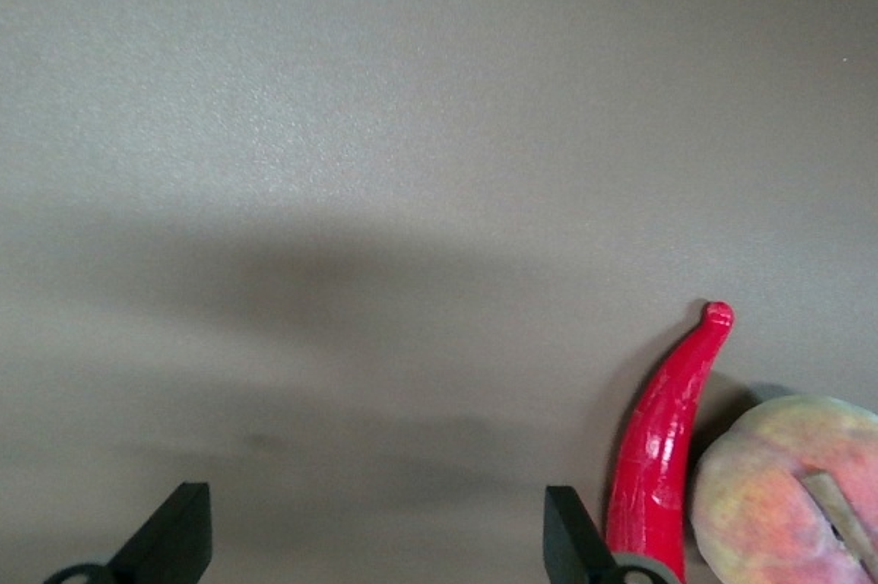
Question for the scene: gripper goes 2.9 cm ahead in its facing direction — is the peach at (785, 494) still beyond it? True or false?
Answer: false
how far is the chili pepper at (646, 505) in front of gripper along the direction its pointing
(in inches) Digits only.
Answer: 1.7
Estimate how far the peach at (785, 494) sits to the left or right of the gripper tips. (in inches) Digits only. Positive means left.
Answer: -5.1
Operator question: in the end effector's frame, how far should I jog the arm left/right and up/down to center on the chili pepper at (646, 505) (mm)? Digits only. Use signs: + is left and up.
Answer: (-96, -25)
